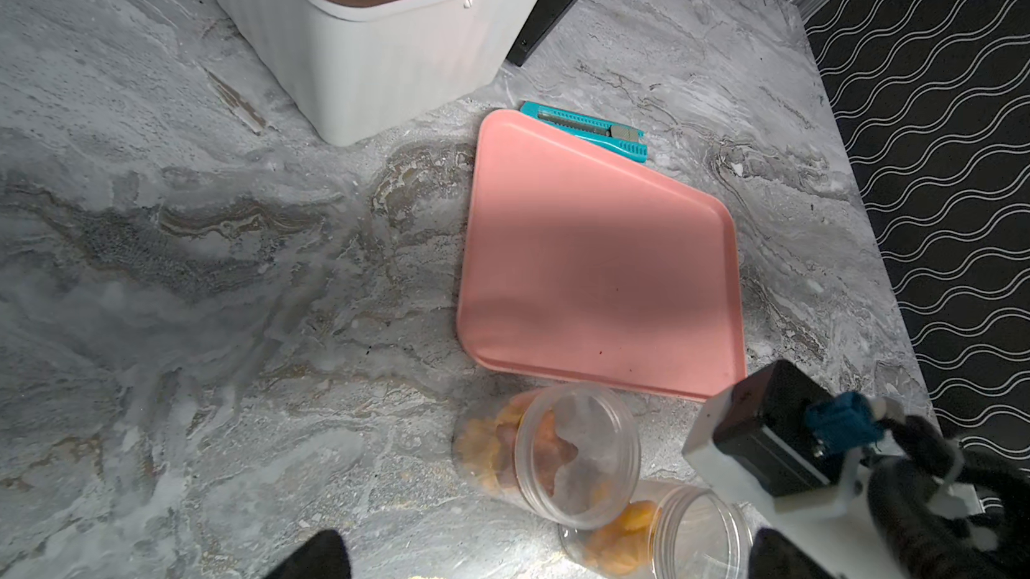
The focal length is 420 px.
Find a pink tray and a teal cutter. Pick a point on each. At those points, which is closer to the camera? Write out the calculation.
Pink tray: pixel (598, 286), depth ≈ 38.2 cm
Teal cutter: pixel (615, 136), depth ≈ 42.5 cm
Comparison: 38.2 < 42.5
Closer to the camera: pink tray
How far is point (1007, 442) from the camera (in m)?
0.583
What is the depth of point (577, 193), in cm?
39.6
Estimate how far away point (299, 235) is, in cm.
27.9
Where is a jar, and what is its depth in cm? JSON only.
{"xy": [548, 449], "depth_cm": 19.8}
